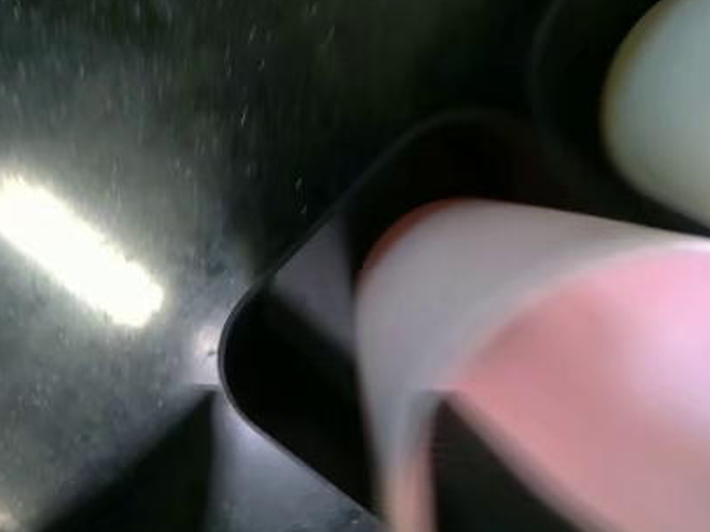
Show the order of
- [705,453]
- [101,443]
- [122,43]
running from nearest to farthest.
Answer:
[705,453], [122,43], [101,443]

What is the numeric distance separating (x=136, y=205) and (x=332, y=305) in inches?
2.40

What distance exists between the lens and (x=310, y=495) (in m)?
0.182

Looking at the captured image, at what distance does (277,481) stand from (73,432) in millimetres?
64

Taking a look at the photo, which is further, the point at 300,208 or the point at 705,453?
the point at 300,208

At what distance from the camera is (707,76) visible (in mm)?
116

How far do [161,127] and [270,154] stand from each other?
29 mm

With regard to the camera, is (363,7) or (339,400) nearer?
(363,7)

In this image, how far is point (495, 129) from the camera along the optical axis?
0.523 ft

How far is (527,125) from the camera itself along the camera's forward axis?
0.161 m

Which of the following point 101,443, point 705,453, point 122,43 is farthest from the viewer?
point 101,443

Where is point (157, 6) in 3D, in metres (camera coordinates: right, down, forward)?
(-0.049, -0.065, 0.136)

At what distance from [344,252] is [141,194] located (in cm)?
5.8

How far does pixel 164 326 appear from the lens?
15.8cm

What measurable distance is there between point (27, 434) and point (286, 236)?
87 mm

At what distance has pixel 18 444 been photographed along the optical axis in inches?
3.25

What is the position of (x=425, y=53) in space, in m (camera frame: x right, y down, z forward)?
(0.018, -0.056, 0.152)

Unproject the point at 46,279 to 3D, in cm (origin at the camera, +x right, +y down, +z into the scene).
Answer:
(-8.5, 0.4, 14.9)

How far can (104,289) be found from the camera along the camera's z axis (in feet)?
0.500

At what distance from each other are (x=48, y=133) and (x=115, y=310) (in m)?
0.051

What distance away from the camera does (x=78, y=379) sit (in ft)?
0.517

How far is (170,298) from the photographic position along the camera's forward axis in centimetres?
15.6

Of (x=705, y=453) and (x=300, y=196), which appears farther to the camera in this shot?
(x=300, y=196)
